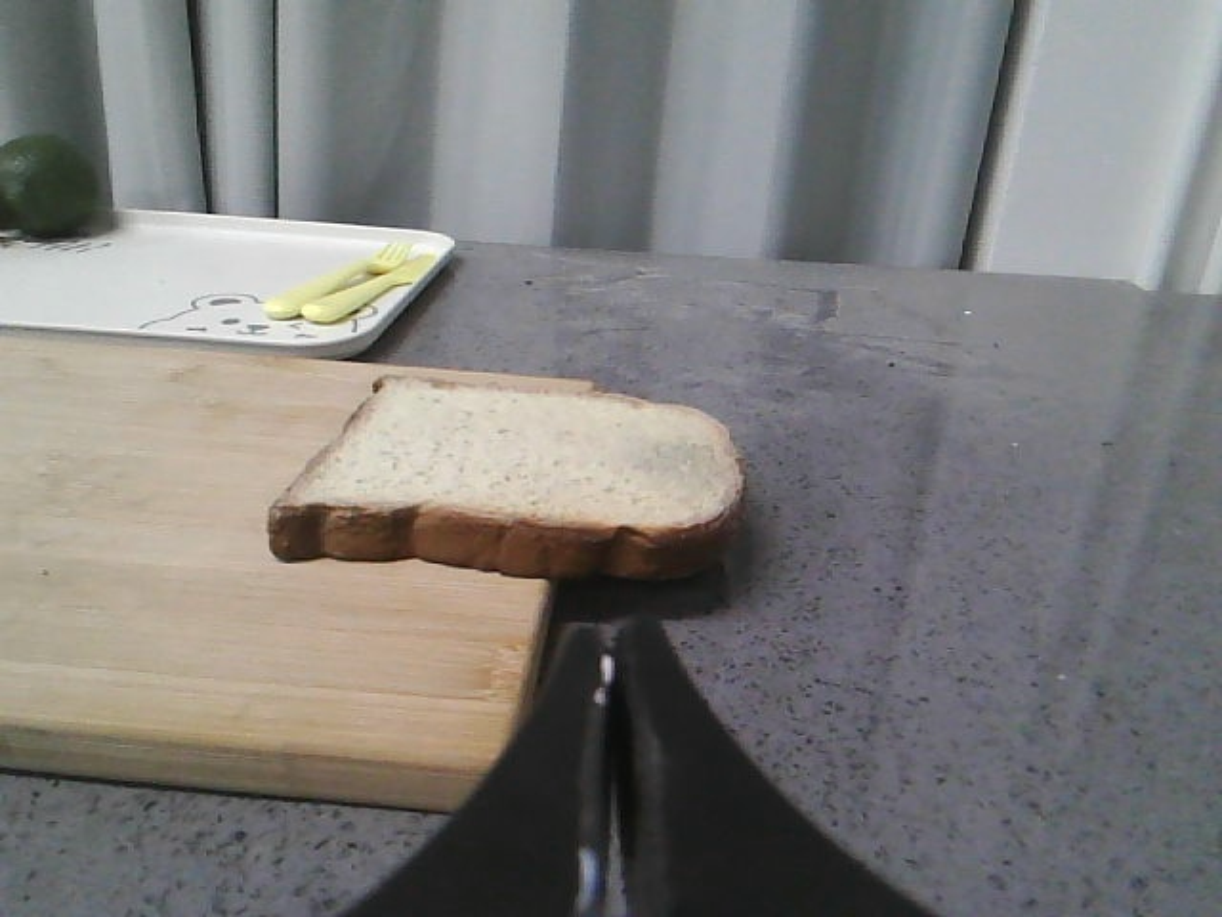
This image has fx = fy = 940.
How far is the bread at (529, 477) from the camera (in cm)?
29.5
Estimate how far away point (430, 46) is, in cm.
74.7
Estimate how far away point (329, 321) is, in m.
0.524
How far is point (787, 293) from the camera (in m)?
0.656
